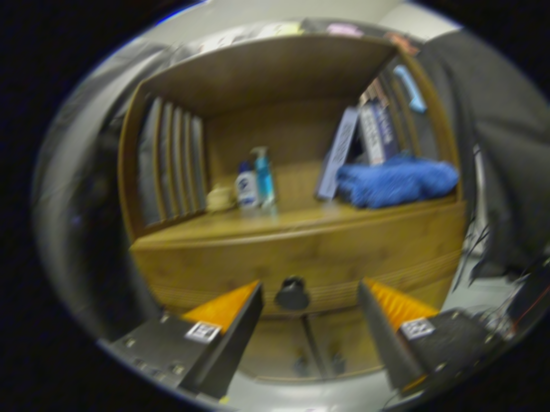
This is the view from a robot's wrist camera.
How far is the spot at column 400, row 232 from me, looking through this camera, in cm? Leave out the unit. 17.4
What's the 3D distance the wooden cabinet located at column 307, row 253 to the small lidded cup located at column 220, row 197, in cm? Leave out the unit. 39.1
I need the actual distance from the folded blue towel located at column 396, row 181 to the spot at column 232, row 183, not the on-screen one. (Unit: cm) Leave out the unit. 52.5
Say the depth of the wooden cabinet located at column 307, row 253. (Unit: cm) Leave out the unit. 18.9
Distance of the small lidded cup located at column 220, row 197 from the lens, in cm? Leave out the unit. 52.0
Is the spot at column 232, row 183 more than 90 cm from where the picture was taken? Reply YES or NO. NO
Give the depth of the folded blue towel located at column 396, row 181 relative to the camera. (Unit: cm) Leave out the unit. 19.7
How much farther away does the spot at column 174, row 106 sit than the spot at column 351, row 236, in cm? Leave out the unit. 25.4
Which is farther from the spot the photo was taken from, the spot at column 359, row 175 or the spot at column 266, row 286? spot at column 359, row 175
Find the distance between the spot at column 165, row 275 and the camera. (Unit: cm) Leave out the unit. 22.1
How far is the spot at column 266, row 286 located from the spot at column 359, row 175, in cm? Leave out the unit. 20.3
